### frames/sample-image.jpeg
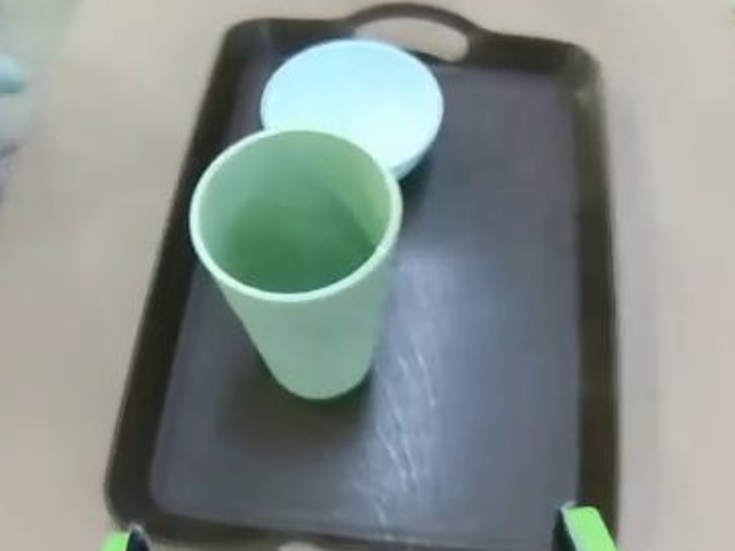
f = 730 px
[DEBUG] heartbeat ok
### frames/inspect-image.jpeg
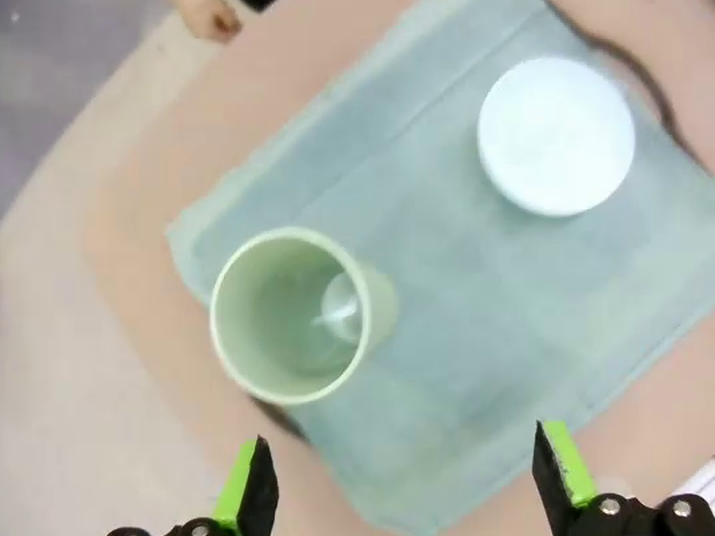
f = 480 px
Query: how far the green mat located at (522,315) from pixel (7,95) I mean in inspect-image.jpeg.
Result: 2329 mm
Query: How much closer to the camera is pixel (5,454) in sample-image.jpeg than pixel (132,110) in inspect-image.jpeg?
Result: 1096 mm
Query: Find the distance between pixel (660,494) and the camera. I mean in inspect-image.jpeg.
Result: 334 mm
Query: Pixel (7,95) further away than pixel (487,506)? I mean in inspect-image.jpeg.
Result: Yes
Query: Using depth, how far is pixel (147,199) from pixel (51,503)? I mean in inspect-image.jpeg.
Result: 1786 mm
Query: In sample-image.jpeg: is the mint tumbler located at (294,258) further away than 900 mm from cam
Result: No
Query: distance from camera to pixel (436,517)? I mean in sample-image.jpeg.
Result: 396 mm
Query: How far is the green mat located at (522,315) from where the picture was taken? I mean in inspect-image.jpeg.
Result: 362 mm
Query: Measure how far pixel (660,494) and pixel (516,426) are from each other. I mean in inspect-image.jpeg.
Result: 164 mm
